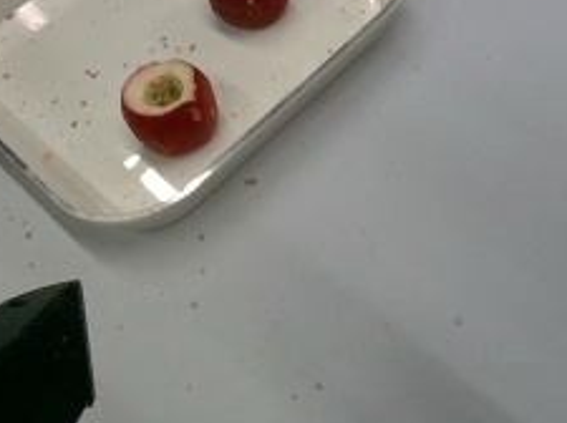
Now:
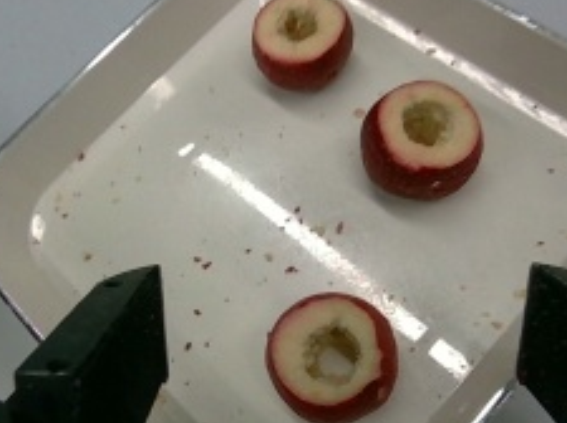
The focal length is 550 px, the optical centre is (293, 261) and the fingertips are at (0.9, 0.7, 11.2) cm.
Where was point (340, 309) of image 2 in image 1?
[173, 66]
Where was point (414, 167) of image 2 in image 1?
out of view
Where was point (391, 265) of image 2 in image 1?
[226, 69]
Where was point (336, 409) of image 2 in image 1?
[163, 120]
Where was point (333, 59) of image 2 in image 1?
out of view
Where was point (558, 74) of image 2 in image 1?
out of view
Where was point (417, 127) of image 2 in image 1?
out of view
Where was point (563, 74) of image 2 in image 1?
out of view
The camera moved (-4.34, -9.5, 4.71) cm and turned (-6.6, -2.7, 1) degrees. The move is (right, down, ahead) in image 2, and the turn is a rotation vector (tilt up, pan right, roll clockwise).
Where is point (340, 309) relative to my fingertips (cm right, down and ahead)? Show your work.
Match in image 1: (173, 66)
Lens distortion: small
With the camera's turn undone = (173, 66) rotated by (6.6, 2.7, -1) degrees = (191, -4)
Disparity in y = -4 - 309 = -313 px
Pixels from centre = -4 - 261 = -265 px
Depth = (focal length × move down - pixels from centre × move ahead) / disparity = (550 × (-9.5) - (-265) × 4.71) / (-313) = (-5225 - (-1248.15)) / (-313) = -3976.85 / (-313) = 12.7 cm
Right of the camera = (x - centre x) × depth / focal length = (340 - 293) × 12.7 / 550 = 1.1 cm
Down from the camera = (y - centre y) × depth / focal length = (309 - 261) × 12.7 / 550 = 1.1 cm
From the fingertips = (right, down, depth) - fingertips = (1.1, 1.1, 12.7) - (0.9, 0.7, 11.2) = (0.2, 0.4, 1.5) cm
Between the fingers? maybe
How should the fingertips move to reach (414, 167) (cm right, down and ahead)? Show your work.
Match in image 1: out of view, so can't triangulate
Depth ≈ 13.4 cm
Right of the camera = (x - centre x) × depth / focal length = (414 - 293) × 13.4 / 550 = 2.9 cm
Down from the camera = (y - centre y) × depth / focal length = (167 - 261) × 13.4 / 550 = -2.3 cm
From the fingertips = (right, down, depth) - fingertips = (2.9, -2.3, 13.4) - (0.9, 0.7, 11.2) = (2.0, -3.0, 2.2) cm
Between the fingers? no
